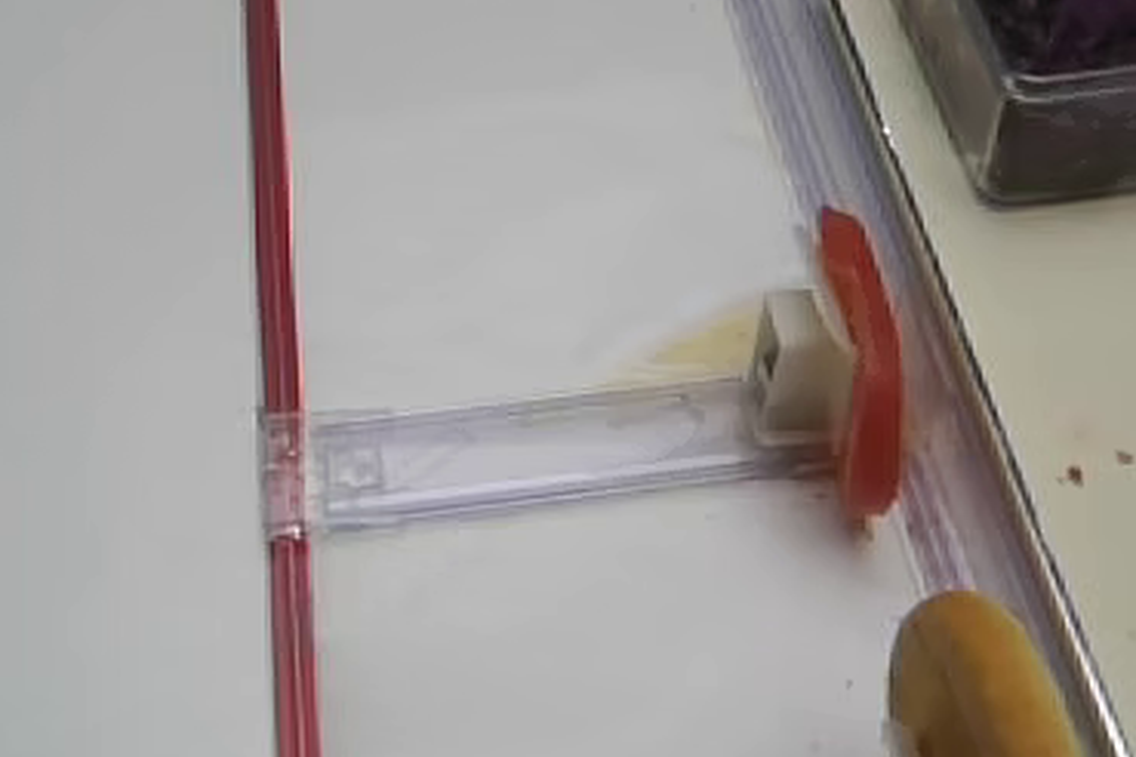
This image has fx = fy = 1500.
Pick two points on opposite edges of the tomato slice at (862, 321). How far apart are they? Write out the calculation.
True size ≈ 7.9 cm
Edge pixels: (854, 217), (879, 515)
Apparent size = sqrt((879 - 854)^2 + (515 - 217)^2) = 299 px
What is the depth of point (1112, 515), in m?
0.394
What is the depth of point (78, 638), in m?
0.379
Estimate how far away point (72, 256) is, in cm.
45.2
